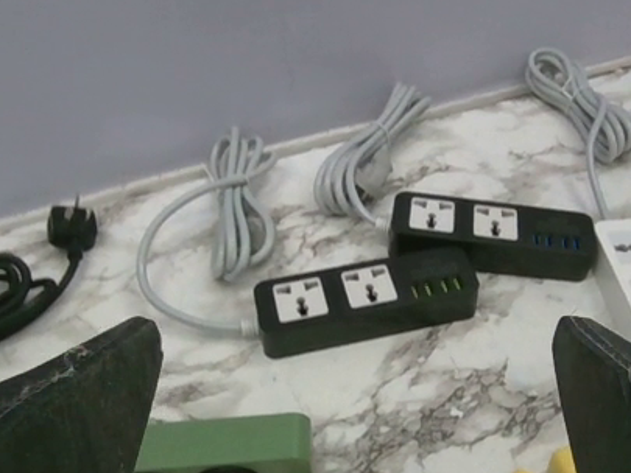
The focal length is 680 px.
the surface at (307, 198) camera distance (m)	0.600
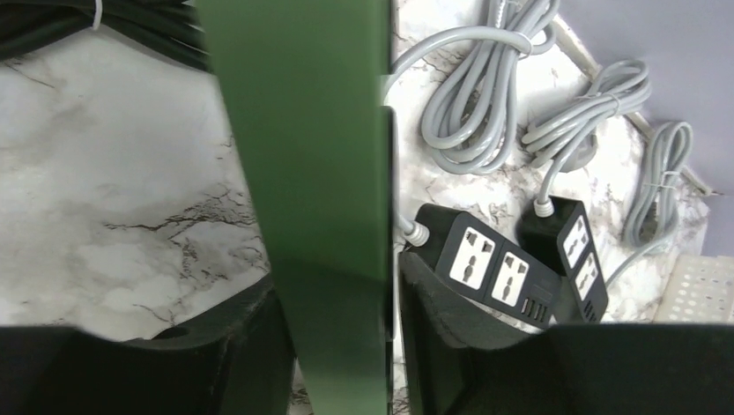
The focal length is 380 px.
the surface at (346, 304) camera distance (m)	0.097
